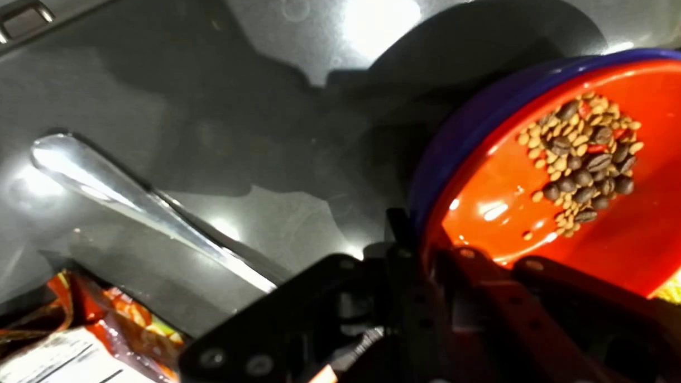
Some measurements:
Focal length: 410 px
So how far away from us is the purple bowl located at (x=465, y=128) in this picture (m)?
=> 0.138
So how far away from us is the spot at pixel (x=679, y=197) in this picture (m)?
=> 0.182
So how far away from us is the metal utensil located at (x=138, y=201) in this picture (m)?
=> 0.167
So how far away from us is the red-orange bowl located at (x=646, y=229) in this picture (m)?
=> 0.193
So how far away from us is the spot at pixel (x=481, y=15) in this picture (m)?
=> 0.163
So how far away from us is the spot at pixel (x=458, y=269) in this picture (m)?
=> 0.120
